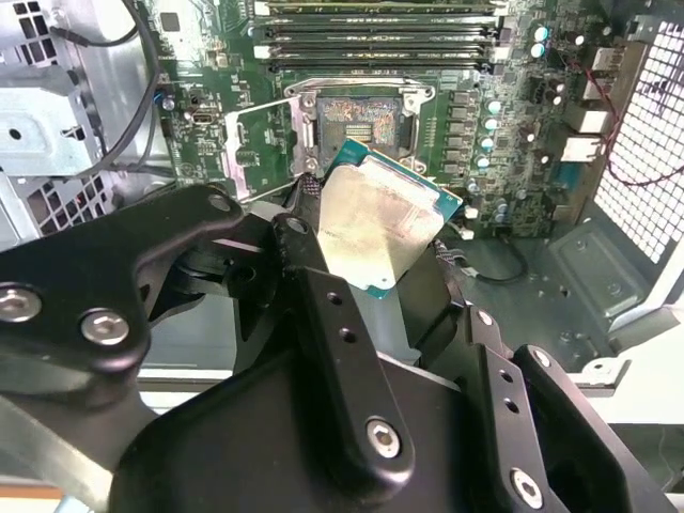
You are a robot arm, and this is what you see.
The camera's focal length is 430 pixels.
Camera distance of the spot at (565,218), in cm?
31.5 centimeters
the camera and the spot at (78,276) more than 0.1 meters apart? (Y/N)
N
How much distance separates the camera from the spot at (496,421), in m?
0.077 meters
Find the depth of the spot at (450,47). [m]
0.271 meters
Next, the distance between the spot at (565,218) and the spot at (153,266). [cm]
31.3 centimeters
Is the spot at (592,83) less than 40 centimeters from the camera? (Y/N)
Y
